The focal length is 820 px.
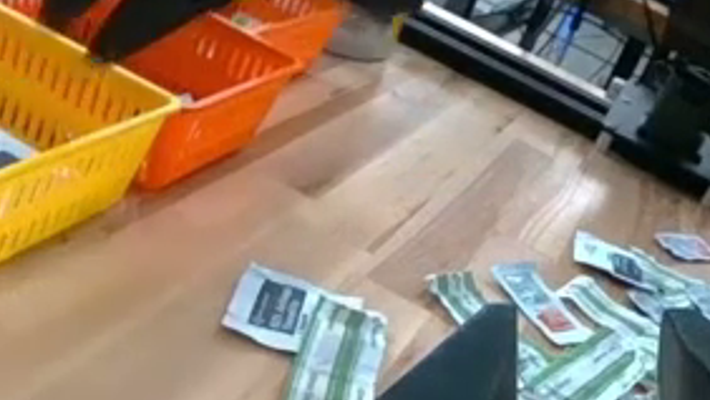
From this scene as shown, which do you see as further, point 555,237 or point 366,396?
point 555,237

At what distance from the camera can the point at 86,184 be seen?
360 mm

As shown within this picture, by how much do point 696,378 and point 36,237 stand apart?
0.318m

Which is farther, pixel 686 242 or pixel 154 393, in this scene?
pixel 686 242

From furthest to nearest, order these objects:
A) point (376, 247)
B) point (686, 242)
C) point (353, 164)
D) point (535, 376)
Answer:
point (686, 242) → point (353, 164) → point (376, 247) → point (535, 376)

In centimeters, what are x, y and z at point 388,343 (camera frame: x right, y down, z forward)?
(1.7, 6.6, 37.7)

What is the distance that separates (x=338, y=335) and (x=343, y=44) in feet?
1.233

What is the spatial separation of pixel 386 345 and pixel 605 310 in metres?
0.156

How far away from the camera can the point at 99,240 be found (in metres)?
0.382

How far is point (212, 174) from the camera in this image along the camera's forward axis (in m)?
0.459

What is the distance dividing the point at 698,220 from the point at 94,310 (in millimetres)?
494

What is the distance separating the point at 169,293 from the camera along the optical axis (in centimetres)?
36.4

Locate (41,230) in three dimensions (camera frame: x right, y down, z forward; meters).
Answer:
(-0.121, 0.013, 0.355)

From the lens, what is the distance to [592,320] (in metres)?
0.444

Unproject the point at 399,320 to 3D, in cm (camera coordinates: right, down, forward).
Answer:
(2.3, 5.8, 39.4)

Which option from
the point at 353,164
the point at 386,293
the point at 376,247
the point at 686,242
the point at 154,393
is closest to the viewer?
the point at 154,393

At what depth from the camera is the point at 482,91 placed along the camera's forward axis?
2.446ft

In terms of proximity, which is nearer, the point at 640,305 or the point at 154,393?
the point at 154,393

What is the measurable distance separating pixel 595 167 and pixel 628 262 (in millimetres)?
171

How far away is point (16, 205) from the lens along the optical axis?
325 millimetres

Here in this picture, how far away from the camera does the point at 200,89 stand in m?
0.504

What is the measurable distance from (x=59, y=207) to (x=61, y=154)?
1.50 inches

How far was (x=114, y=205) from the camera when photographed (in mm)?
407
